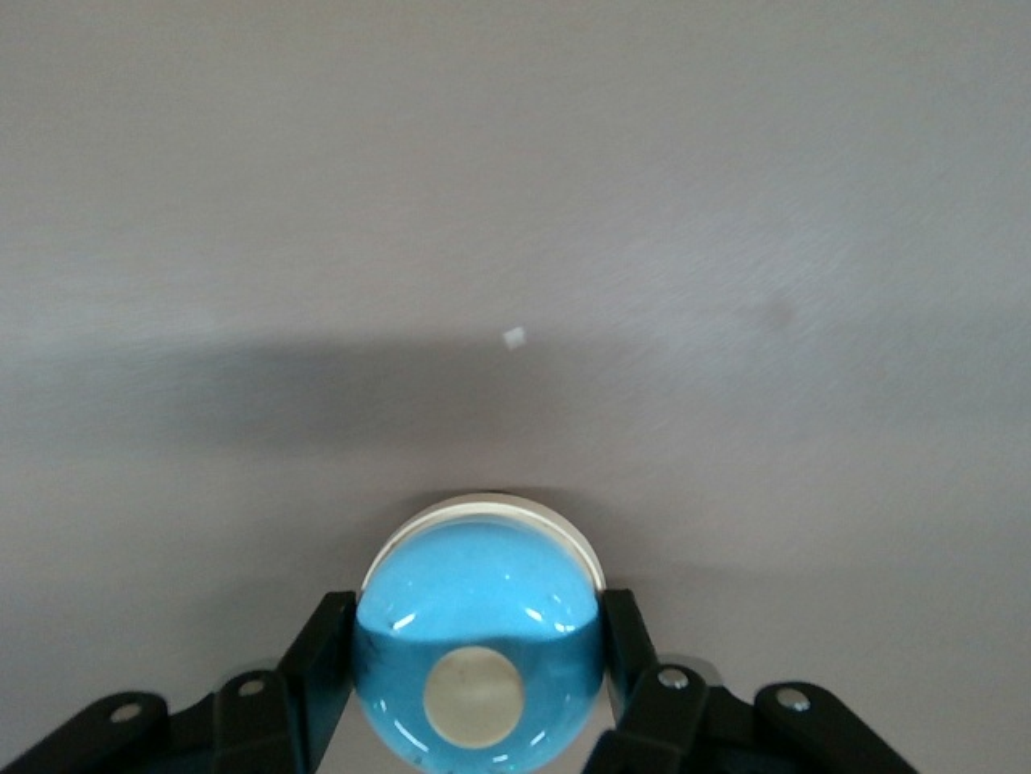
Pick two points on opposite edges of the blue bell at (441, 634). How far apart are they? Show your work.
Actual size ≈ 5.3 cm
Opposite edges: (355, 634), (601, 634)
Size in pixels = 601 - 355 = 246 px
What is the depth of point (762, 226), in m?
0.166
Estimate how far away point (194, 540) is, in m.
0.178
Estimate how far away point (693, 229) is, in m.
0.167
